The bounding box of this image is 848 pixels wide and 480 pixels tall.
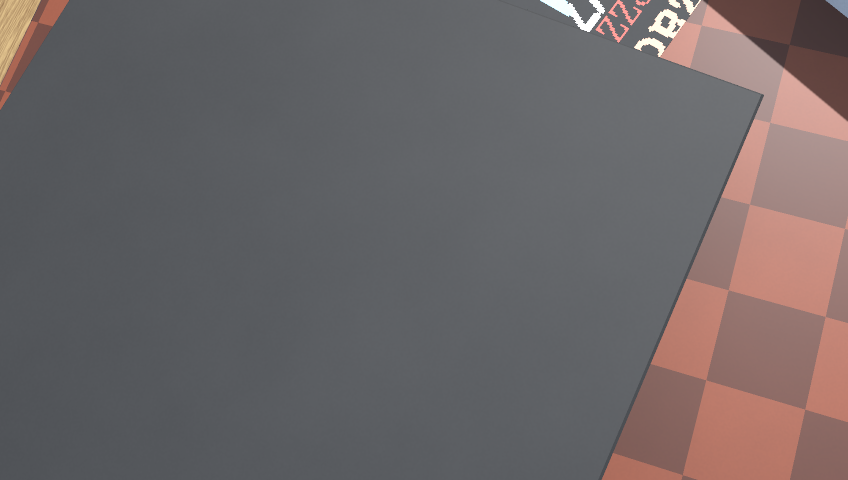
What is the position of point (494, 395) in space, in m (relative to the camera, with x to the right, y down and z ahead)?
(0.018, 0.040, 0.239)

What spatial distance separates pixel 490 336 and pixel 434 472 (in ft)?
0.123

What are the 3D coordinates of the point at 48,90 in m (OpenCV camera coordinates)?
(-0.114, -0.045, 0.281)

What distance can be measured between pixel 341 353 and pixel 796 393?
0.135m

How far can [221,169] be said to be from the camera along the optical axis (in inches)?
10.49

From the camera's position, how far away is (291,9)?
11.00 inches

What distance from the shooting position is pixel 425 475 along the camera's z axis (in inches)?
9.24

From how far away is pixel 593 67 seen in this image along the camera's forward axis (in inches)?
10.31

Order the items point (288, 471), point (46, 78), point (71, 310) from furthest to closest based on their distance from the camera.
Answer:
point (46, 78), point (71, 310), point (288, 471)

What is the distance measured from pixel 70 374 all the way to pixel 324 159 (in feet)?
0.299

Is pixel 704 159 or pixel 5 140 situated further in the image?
pixel 5 140

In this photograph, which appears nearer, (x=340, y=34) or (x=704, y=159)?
(x=704, y=159)

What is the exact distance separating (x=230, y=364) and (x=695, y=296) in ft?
0.463

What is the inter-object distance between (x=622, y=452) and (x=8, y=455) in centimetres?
17.2

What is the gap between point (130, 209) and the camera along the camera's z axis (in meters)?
0.266

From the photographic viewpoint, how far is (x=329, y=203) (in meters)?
0.259

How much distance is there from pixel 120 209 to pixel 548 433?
13.6 centimetres

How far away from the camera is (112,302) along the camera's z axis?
0.259 metres

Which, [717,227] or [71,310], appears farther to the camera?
[717,227]

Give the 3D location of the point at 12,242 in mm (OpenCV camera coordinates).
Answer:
(-119, 1, 268)

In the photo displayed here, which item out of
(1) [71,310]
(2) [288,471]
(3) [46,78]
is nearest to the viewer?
(2) [288,471]

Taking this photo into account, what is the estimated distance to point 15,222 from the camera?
0.269 metres

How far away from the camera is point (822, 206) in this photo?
289mm
